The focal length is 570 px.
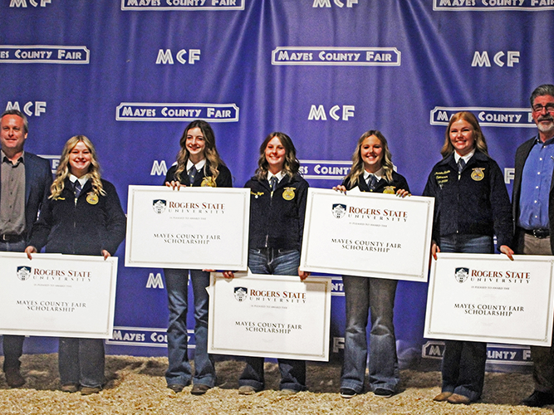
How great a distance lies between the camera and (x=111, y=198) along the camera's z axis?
3486mm

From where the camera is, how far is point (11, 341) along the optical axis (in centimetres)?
357

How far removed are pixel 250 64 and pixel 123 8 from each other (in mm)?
1043

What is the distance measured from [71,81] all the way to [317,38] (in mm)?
1843

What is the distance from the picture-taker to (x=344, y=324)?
13.4 ft

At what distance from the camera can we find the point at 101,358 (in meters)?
3.46

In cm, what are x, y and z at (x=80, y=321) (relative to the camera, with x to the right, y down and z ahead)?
(-117, 68, 342)

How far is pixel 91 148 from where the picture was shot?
11.4ft

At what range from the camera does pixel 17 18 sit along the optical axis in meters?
4.31

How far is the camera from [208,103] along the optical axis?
418cm

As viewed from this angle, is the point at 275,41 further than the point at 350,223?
Yes

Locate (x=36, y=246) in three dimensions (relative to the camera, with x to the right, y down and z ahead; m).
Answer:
(-1.47, 0.24, 3.51)

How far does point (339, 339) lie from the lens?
4099mm

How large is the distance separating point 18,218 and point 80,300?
2.14ft

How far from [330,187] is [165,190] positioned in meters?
1.25

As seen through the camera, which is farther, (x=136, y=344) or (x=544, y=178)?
(x=136, y=344)

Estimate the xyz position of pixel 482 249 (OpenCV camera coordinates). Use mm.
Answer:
(1156, 236, 3219)

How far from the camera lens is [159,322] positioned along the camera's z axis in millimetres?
4227

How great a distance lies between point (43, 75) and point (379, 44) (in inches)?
97.5

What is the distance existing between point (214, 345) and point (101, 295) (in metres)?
0.74
